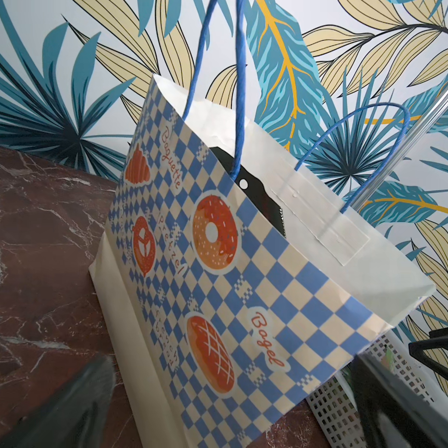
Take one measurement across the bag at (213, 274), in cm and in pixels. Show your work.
Physical size ≈ 31.5 cm
Edges: (122, 376), (307, 169)
Size in the image = √((307 − 122)² + (376 − 169)²) = 278 px
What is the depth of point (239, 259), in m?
0.147
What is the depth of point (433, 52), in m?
0.697
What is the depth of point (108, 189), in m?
0.537
